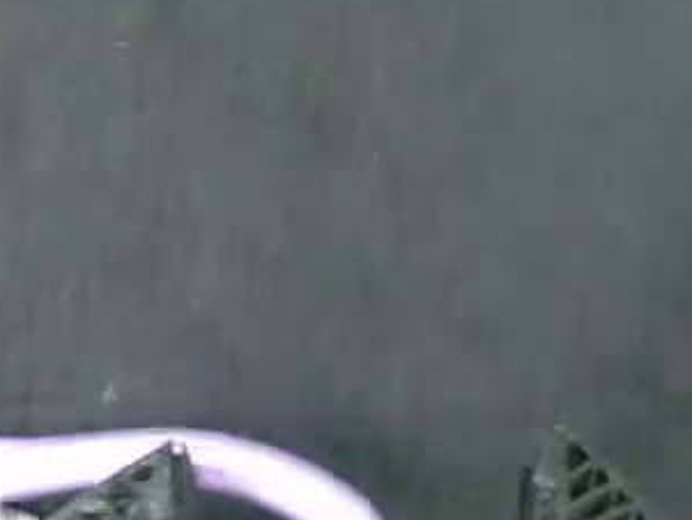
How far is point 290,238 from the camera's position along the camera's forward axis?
0.167 metres

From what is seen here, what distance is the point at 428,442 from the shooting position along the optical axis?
0.534 ft

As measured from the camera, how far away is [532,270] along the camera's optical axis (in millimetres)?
175

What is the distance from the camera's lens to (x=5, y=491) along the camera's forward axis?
0.469 ft

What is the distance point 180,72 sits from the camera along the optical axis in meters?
0.171

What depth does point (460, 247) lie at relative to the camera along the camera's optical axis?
173 millimetres

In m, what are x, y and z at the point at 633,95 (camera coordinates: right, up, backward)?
(0.051, 0.029, -0.189)

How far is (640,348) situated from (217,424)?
7.3cm

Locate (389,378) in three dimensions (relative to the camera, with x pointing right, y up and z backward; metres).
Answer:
(0.007, -0.019, -0.164)

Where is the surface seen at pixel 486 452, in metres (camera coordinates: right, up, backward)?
(0.023, -0.031, -0.165)

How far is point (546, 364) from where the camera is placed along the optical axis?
0.171 meters

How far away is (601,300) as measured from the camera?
0.176m

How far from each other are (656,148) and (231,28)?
7.7cm

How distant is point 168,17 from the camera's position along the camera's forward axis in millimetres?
173

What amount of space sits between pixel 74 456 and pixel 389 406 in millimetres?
49

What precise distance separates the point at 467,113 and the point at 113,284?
6.7 centimetres

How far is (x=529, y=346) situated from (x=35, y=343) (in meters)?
0.079

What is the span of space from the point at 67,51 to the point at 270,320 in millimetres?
54
